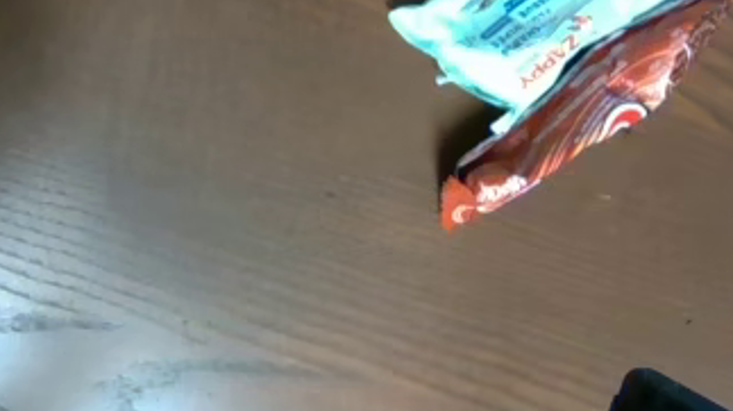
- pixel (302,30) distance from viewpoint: 34.6 cm
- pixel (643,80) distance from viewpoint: 35.4 cm
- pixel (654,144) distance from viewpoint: 41.6 cm
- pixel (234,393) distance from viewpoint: 37.1 cm
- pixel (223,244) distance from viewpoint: 35.4 cm
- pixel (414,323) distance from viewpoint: 39.4 cm
